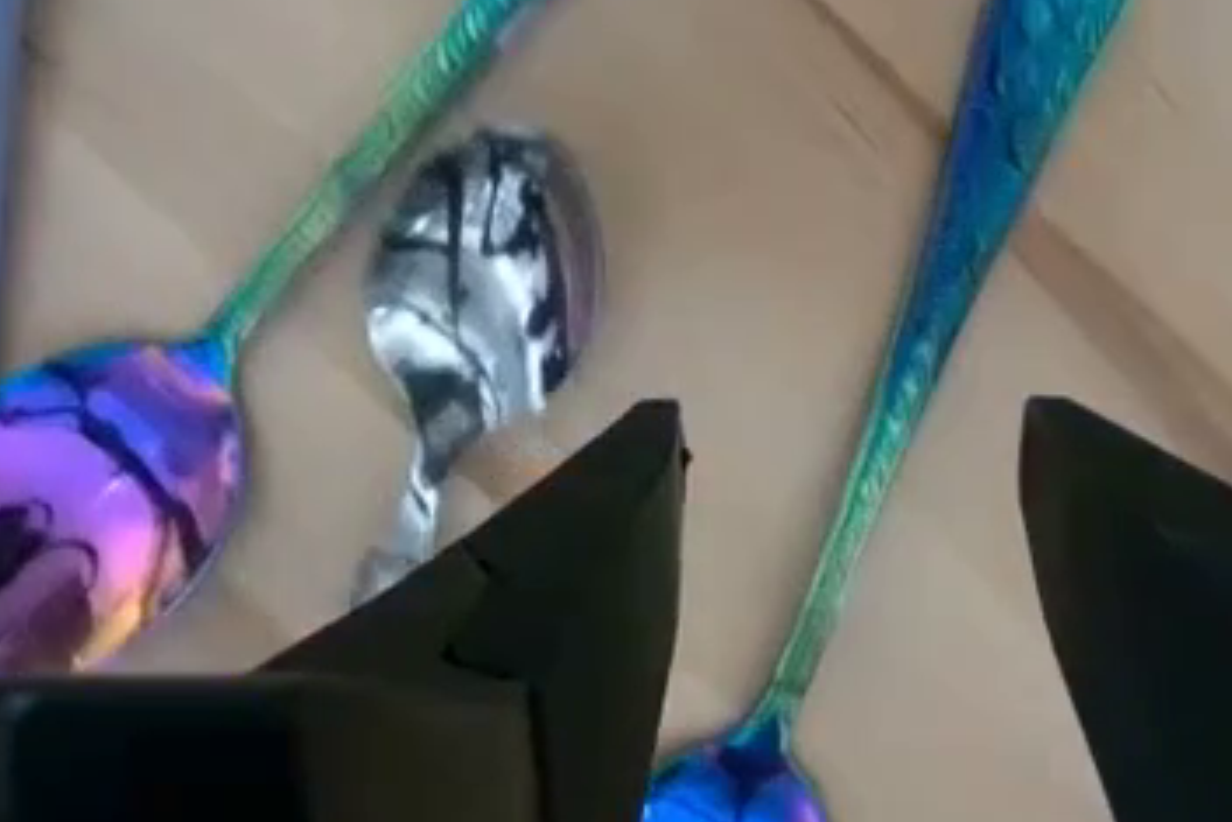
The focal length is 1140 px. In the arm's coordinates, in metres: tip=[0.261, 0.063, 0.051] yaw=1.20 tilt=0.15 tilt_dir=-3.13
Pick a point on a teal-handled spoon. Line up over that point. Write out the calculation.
Teal-handled spoon: at (964, 274)
Spot straight below the gripper: (859, 264)
Offset right in the picture ≈ 0.016 m
Offset up in the picture ≈ 0.000 m
Picture right, in the arm's axes = (cos(yaw), sin(yaw)) = (cos(1.20), sin(1.20)) = (0.362, 0.932)
Picture up, in the arm's axes = (-sin(yaw), cos(yaw)) = (-0.932, 0.362)
Move = offset right × picture right + offset up × picture up = 0.016 × (0.362, 0.932) + 0.000 × (-0.932, 0.362) = (0.006, 0.015) m
New position = tip + move = (0.261, 0.063) + (0.006, 0.015) = (0.267, 0.078) m
Distance to move = √(0.006² + 0.015²) = 0.016 m
Lined up before moving (within 0.02 m)? 0.016 < 0.02, so yes
